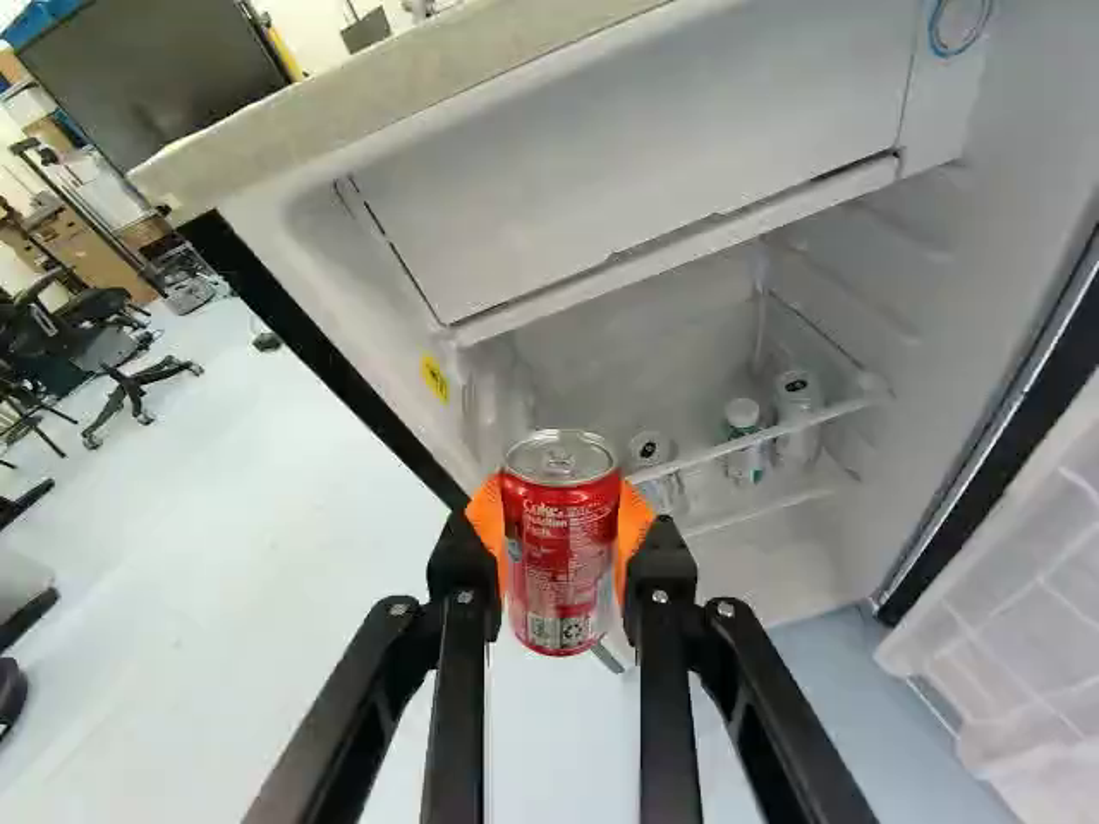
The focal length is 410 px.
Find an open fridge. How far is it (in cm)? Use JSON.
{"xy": [687, 292], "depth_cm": 61.5}
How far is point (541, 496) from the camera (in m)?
0.17
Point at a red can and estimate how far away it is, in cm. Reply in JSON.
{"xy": [562, 558], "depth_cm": 17.9}
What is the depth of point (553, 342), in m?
0.64
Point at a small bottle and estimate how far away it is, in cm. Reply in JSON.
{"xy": [742, 443], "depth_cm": 46.0}
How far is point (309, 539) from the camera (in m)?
1.16
